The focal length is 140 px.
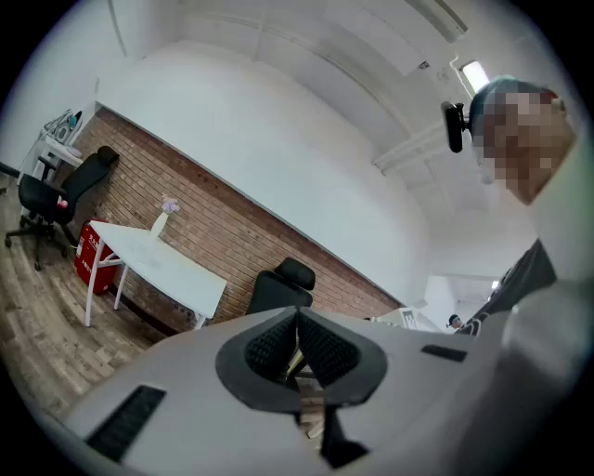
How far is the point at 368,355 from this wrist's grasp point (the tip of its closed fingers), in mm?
69

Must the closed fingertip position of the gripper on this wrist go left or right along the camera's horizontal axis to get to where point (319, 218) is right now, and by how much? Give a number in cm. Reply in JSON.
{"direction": "right", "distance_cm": 20.5}

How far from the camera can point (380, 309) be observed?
179.9 centimetres

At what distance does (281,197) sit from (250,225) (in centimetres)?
37.2

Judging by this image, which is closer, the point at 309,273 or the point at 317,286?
the point at 309,273

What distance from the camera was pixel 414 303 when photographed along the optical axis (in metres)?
1.959

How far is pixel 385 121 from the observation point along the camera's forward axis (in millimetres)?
1337

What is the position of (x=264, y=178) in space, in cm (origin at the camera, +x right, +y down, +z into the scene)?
(-27.5, -50.8, 113.0)

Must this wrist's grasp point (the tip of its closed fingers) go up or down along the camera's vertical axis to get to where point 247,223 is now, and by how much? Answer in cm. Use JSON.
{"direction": "up", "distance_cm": 17.6}

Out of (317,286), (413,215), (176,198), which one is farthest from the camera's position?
(413,215)

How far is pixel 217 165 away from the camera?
3.236ft

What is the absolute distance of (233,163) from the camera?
40.69 inches

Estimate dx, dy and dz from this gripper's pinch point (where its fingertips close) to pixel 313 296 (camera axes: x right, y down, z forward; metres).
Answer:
(0.161, 0.566, 1.297)

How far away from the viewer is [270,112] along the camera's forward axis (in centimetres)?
116.7

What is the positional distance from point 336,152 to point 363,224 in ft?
2.935

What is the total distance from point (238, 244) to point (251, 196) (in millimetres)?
421

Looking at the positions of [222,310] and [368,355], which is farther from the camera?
[222,310]

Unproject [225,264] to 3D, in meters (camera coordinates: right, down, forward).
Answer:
(-0.610, 0.233, 1.115)

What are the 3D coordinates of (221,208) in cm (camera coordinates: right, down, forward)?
(-66.0, -25.0, 112.2)

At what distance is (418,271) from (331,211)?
7.030 feet

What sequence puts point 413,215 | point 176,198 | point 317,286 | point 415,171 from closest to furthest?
point 176,198 < point 317,286 < point 415,171 < point 413,215

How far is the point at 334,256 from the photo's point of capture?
1.384 metres

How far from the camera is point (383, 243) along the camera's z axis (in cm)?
164.4

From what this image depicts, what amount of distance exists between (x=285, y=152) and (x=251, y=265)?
1100mm

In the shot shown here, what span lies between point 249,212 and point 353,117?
74.84 inches

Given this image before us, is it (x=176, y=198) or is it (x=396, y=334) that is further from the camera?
(x=176, y=198)

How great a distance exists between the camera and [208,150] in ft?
3.131
